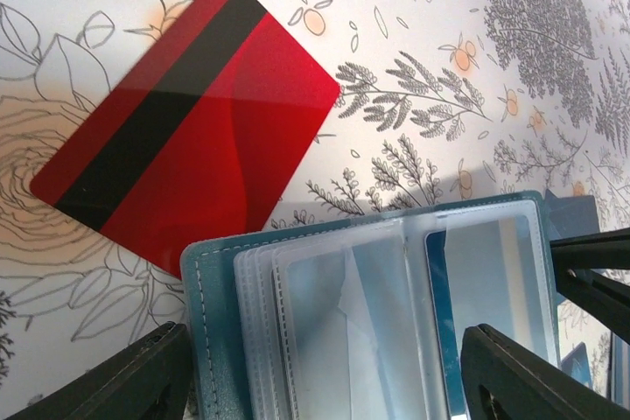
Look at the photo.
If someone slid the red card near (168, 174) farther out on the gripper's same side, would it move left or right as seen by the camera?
left
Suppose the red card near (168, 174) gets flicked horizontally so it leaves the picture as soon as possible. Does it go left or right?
left
